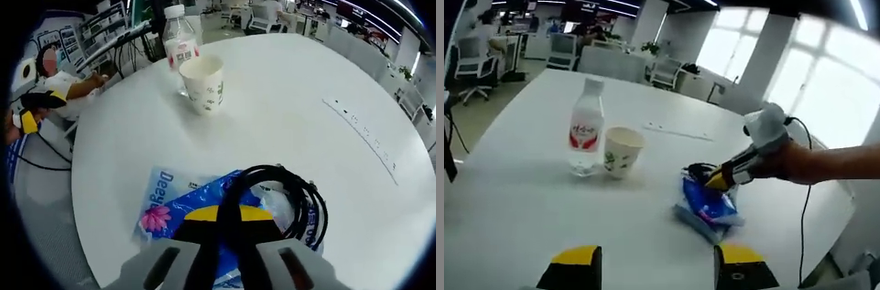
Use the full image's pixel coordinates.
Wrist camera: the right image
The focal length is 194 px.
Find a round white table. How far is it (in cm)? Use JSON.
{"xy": [515, 210], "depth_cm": 22.4}
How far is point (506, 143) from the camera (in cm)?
32.1
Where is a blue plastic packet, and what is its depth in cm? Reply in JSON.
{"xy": [706, 207], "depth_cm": 34.3}
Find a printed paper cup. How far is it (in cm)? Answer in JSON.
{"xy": [621, 152], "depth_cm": 32.5}
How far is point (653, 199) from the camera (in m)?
0.352
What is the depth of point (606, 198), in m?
0.315
